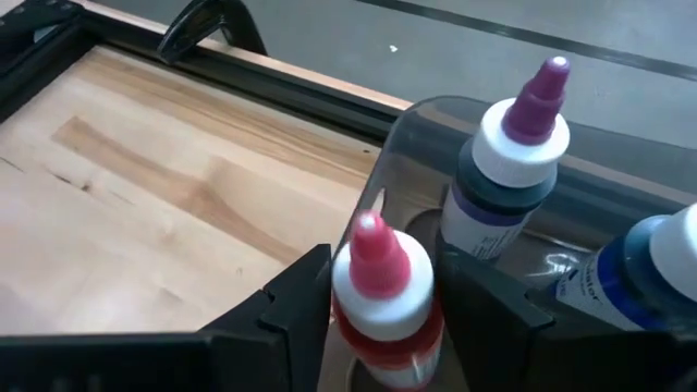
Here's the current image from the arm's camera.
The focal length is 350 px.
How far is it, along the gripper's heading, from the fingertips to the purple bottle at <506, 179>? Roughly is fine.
12 mm
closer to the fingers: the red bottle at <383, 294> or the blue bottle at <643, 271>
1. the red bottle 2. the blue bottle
1. the red bottle
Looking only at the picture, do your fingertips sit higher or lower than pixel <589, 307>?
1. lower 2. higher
2. higher
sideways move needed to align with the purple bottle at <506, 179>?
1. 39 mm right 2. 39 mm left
1. 39 mm right
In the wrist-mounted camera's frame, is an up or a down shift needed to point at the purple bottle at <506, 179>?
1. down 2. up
2. up
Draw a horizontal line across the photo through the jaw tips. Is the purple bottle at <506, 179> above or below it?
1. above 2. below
1. above
